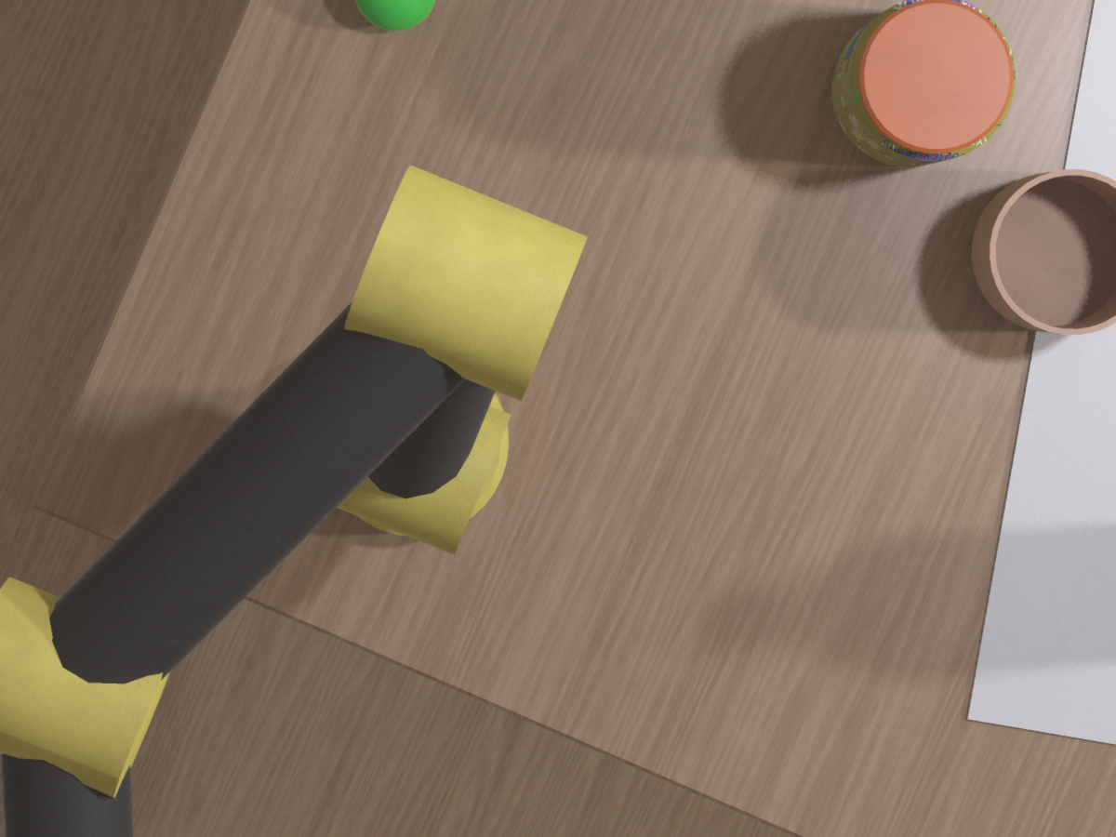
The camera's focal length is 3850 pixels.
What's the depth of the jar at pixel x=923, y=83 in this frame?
1.85 m
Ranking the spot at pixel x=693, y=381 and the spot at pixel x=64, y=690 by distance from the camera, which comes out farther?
The spot at pixel x=693, y=381
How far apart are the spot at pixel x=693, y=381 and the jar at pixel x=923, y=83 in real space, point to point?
0.23 m
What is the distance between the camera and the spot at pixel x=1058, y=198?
1.99 m
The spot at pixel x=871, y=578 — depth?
2.01 m
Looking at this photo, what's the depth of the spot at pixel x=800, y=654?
2.01 m
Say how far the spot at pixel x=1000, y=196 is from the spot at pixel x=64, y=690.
0.59 m
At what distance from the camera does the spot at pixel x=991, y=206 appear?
1.97 m
